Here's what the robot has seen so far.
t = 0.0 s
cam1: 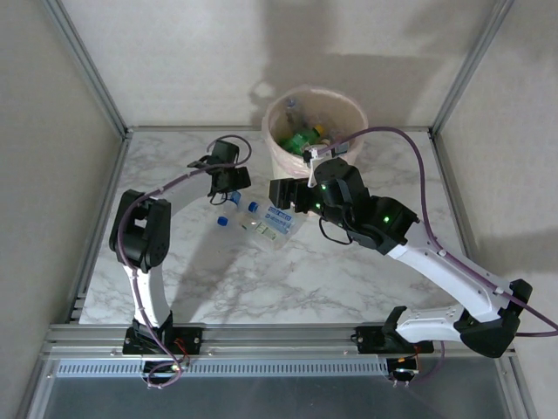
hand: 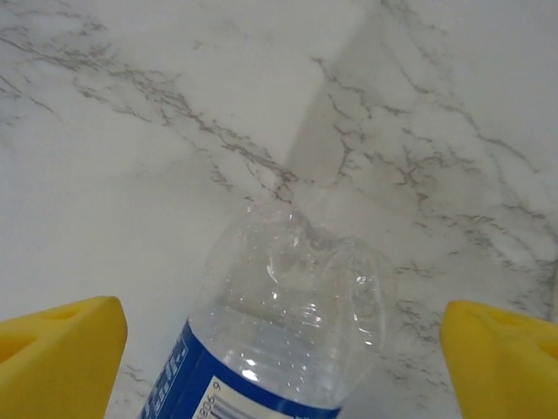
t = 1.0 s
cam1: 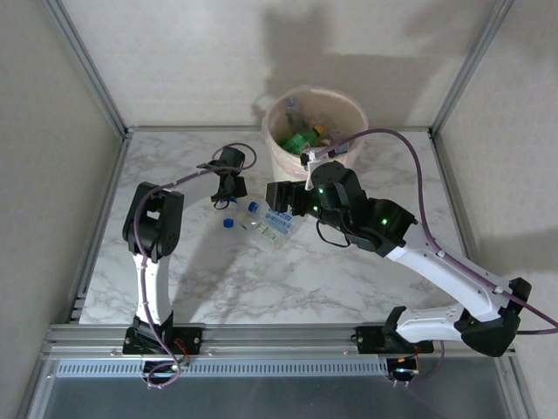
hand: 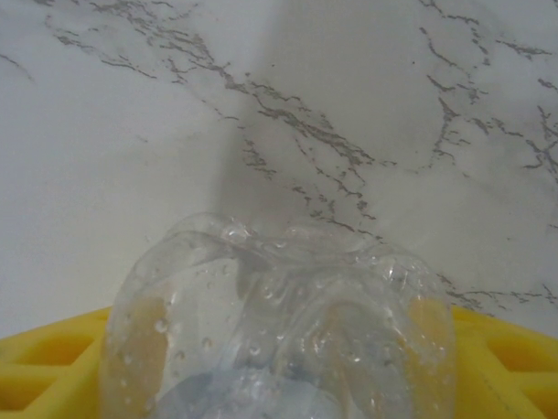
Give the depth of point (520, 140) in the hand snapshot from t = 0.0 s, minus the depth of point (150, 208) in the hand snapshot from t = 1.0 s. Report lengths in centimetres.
7.1

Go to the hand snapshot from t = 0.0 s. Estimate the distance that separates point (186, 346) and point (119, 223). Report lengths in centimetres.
6.3

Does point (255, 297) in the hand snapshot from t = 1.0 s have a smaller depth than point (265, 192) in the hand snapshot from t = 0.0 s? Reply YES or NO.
YES

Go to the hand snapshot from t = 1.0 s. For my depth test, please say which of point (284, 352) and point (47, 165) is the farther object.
point (47, 165)

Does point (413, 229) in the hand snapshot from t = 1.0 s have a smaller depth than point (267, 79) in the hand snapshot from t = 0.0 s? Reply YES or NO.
YES

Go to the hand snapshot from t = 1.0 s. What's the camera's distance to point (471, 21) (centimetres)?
10.0

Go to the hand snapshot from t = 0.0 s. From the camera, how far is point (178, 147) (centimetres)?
14.6

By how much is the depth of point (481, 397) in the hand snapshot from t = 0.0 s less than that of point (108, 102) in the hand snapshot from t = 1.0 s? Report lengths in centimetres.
2.0

